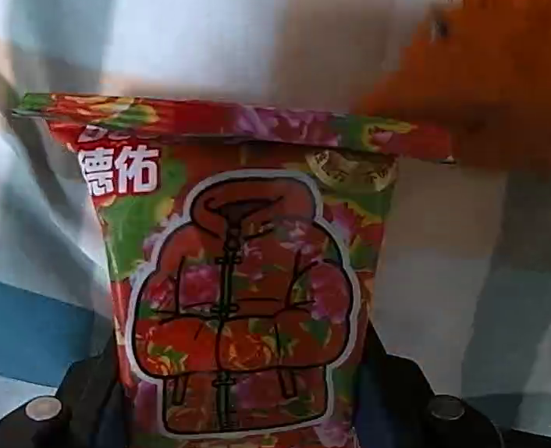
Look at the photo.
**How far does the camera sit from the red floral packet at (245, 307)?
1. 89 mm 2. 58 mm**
1

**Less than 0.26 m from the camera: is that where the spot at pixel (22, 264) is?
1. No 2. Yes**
2

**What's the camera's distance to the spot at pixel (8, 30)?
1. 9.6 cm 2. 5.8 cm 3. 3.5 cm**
1

